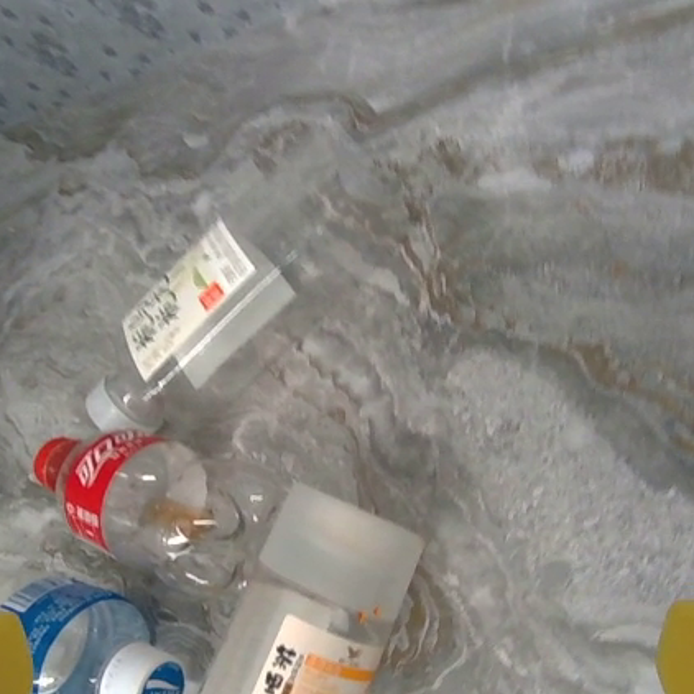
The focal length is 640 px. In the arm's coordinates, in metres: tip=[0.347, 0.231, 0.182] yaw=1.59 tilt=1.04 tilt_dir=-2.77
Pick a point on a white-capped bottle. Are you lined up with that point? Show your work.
White-capped bottle: pixel (296, 661)
Going straight down, the gripper lands at: (589, 692)
Offset right in the picture ~ -0.084 m
Offset up in the picture ~ 0.012 m
Picture right, in the arm's axes = (cos(yaw), sin(yaw)) = (cos(1.59), sin(1.59)) = (-0.019, 1.000)
Picture up, in the arm's axes = (-sin(yaw), cos(yaw)) = (-1.000, -0.019)
Move = offset right * picture right + offset up * picture up = -0.084 * (-0.019, 1.000) + 0.012 * (-1.000, -0.019) = (-0.010, -0.084) m
Goal = tip + move = (0.347, 0.231) + (-0.010, -0.084) = (0.337, 0.147) m
Length of the move = sqrt((-0.010)**2 + (-0.084)**2) = 0.085 m
Lined up (within 0.02 m)? 0.085 >= 0.02, so no
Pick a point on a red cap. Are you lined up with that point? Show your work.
Red cap: pixel (51, 456)
Going straight down, the gripper lands at: (589, 692)
Offset right in the picture ~ -0.242 m
Offset up in the picture ~ 0.124 m
Picture right, in the arm's axes = (cos(yaw), sin(yaw)) = (cos(1.59), sin(1.59)) = (-0.019, 1.000)
Picture up, in the arm's axes = (-sin(yaw), cos(yaw)) = (-1.000, -0.019)
Move = offset right * picture right + offset up * picture up = -0.242 * (-0.019, 1.000) + 0.124 * (-1.000, -0.019) = (-0.119, -0.244) m
Goal = tip + move = (0.347, 0.231) + (-0.119, -0.244) = (0.228, -0.013) m
Length of the move = sqrt((-0.119)**2 + (-0.244)**2) = 0.271 m
Lined up (within 0.02 m)? 0.271 >= 0.02, so no
